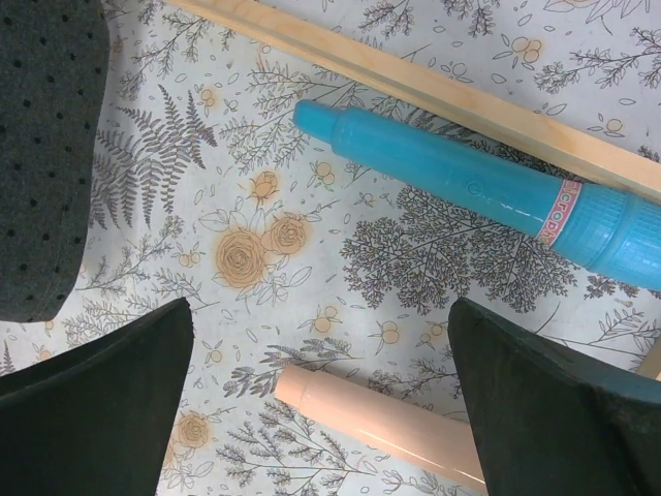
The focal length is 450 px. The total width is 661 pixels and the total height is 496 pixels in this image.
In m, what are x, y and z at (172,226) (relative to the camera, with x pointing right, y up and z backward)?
(-0.122, 0.016, -0.343)

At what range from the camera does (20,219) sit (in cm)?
25.7

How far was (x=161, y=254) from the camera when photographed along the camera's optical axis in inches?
13.64

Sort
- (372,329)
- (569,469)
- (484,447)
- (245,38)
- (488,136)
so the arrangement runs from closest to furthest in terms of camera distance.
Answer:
(569,469) → (484,447) → (488,136) → (372,329) → (245,38)

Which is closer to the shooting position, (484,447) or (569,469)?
(569,469)

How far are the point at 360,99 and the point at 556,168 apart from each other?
0.422ft

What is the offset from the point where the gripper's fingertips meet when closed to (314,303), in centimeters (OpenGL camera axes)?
(-0.8, -1.8, -16.2)

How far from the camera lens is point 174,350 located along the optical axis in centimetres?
12.9

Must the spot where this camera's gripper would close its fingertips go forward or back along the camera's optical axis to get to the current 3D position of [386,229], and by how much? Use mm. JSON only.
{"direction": "forward", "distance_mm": 146}

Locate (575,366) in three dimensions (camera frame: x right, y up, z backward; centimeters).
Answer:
(4.8, -2.3, -8.8)

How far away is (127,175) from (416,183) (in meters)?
0.231

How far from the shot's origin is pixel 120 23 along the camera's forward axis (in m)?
0.353

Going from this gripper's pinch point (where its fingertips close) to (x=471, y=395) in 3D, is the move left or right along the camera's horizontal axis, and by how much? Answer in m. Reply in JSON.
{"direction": "right", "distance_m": 0.044}

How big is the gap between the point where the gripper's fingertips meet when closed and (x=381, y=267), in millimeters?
153

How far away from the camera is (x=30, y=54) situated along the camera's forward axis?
254 millimetres

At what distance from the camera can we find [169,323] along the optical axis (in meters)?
0.126

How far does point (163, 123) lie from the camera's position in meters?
0.343

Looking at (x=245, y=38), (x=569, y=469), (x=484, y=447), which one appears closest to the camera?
(x=569, y=469)

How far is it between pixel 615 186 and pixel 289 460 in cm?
27.1

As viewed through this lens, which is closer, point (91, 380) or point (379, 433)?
point (91, 380)

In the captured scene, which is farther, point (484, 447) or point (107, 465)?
point (484, 447)

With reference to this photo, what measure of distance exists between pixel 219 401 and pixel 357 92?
245 millimetres

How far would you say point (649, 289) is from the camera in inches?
9.98

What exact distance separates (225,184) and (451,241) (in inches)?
6.53

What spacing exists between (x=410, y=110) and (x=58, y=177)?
22.9cm

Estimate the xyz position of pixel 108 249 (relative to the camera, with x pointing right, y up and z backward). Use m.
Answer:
(-0.182, -0.001, -0.361)

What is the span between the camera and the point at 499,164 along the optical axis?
24.5cm
